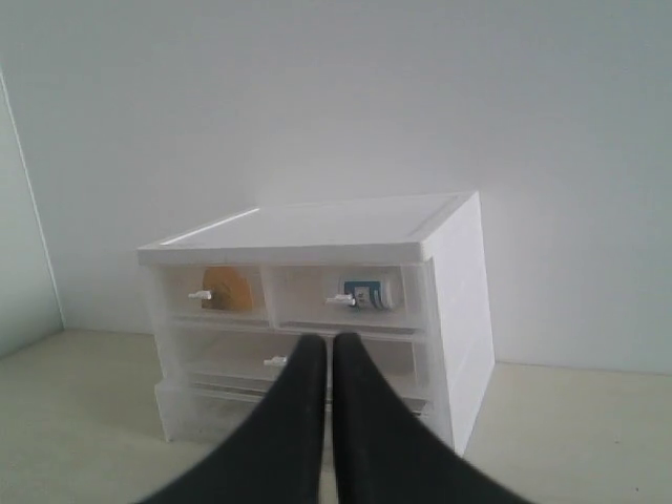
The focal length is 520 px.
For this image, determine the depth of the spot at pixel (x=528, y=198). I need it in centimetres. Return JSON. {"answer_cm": 64.2}
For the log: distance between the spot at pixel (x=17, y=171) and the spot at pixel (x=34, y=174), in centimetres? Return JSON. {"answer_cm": 4.7}
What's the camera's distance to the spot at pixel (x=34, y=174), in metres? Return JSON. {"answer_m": 1.029}
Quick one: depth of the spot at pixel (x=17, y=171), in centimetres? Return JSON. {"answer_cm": 104.6}
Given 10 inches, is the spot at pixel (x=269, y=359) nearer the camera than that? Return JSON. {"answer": false}
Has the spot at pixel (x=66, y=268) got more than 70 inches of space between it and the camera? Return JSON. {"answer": false}
